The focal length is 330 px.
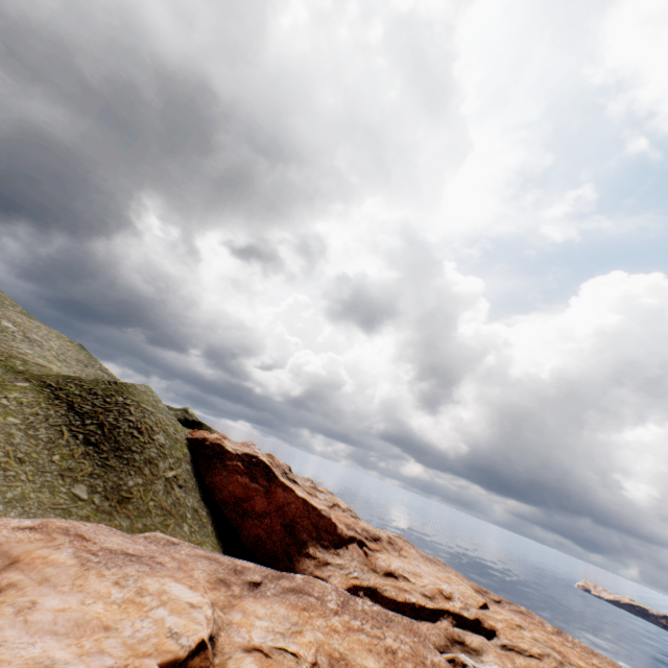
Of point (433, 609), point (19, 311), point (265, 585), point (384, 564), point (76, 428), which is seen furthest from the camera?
point (19, 311)

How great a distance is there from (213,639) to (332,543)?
2781 cm

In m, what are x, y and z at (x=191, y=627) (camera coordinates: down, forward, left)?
(15.31, 17.41, 7.42)

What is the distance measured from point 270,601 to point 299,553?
15.1 metres

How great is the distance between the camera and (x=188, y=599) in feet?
65.3

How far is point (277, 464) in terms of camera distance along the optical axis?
59.2m

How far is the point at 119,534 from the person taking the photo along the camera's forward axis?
23656 millimetres

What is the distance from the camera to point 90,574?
18484mm

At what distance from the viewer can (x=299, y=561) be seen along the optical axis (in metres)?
37.7

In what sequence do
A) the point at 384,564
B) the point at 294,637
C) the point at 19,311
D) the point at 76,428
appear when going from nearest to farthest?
the point at 294,637 < the point at 76,428 < the point at 384,564 < the point at 19,311

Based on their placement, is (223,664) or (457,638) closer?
(223,664)

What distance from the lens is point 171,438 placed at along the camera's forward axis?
1550 inches

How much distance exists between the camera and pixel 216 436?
46.2m

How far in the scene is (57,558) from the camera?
18.5 meters

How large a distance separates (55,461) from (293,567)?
25684mm

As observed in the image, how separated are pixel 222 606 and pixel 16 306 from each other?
8728 cm

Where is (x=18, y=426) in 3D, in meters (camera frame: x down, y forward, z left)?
(7.82, 28.28, 26.73)

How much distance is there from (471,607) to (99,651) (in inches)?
1558

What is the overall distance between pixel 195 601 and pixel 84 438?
1939cm

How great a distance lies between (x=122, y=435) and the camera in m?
33.8

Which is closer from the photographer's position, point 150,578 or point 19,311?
point 150,578

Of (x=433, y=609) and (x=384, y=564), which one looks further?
(x=384, y=564)

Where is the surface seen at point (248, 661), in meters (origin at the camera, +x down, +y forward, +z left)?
(17.91, 18.28, 4.66)
